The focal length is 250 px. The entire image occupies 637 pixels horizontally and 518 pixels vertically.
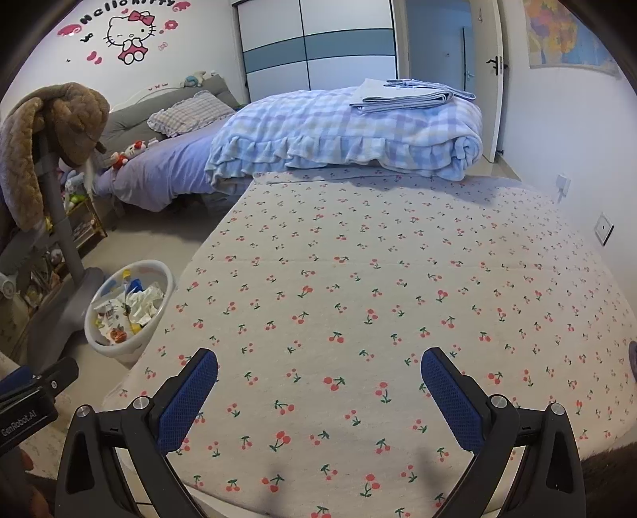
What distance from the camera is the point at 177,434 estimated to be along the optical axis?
0.206 feet

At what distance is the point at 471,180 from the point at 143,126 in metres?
1.930

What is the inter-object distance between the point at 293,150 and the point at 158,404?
510 mm

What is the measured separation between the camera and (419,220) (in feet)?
1.171

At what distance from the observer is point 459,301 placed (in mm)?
241

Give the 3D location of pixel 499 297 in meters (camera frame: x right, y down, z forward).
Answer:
(0.212, 0.020, 0.235)

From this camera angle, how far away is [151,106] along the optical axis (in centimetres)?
114.6

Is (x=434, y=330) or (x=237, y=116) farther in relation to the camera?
(x=237, y=116)

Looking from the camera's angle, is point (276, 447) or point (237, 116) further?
point (237, 116)

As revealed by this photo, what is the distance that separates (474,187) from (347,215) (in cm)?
32.2

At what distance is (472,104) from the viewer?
352 millimetres

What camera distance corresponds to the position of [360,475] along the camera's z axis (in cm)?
13.5

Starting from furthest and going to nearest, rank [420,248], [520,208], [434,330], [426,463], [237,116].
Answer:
1. [237,116]
2. [520,208]
3. [420,248]
4. [434,330]
5. [426,463]

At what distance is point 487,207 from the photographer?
37.9cm

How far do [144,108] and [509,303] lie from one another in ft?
7.143

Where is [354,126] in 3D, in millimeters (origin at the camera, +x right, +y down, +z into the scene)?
(67, -309, 422)

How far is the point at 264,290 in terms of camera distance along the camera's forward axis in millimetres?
277

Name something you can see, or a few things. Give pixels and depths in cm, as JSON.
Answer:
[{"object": "cherry-print tablecloth", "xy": [378, 279], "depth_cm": 27.5}]
